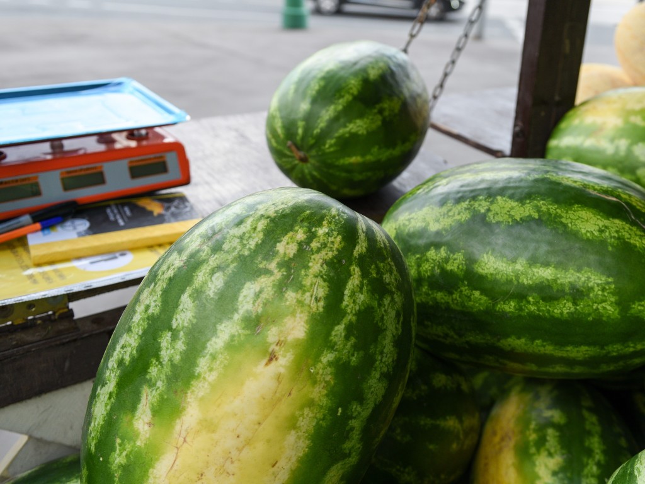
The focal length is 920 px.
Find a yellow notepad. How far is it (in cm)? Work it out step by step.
Location: (114, 227)
Opposite edges: (29, 247), (193, 210)
Span in pixels = √((193 - 29)² + (247 - 210)²) = 168 px
True span ≈ 20.2 cm
Depth = focal length · true span / span in pixels = 920 · 20.2 / 168 = 110.6 cm
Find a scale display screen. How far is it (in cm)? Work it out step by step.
Location: (82, 178)
Opposite edges: (60, 181), (104, 175)
Span in pixels = √((104 - 60)² + (181 - 175)²) = 44 px
True span ≈ 5.5 cm
Depth = focal length · true span / span in pixels = 920 · 5.5 / 44 = 115.0 cm
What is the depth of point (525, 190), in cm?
92.6
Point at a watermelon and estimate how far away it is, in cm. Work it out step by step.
Location: (348, 118)
Opposite edges: (278, 167), (418, 72)
Span in pixels = √((418 - 278)² + (167 - 72)²) = 169 px
True span ≈ 21.3 cm
Depth = focal length · true span / span in pixels = 920 · 21.3 / 169 = 116.0 cm
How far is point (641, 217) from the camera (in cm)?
91.2
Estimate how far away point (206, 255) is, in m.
0.814
